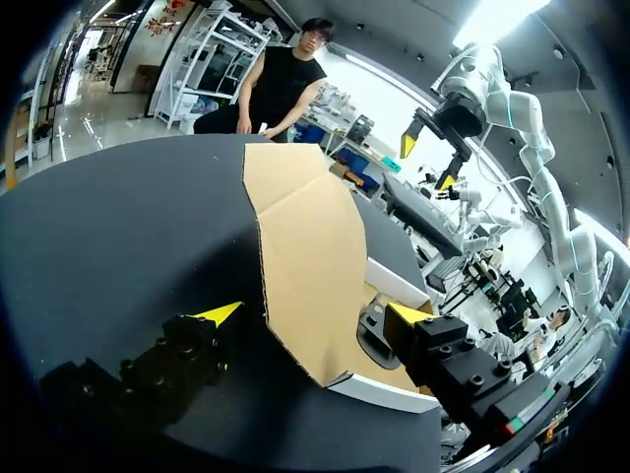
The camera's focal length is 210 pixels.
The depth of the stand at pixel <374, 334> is 22.1 centimetres.
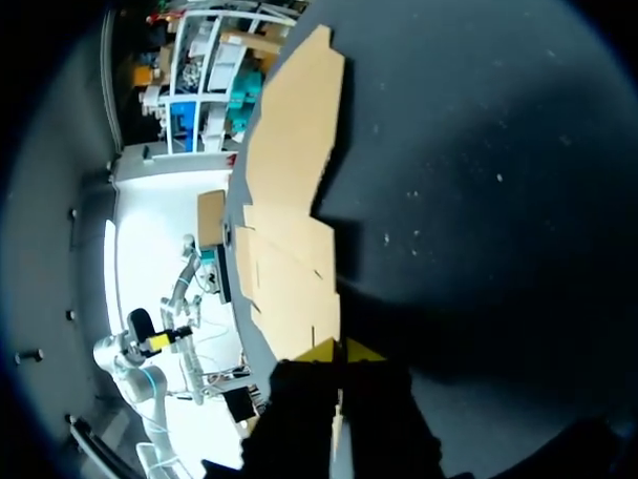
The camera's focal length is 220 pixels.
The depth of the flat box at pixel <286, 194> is 18.5 centimetres.
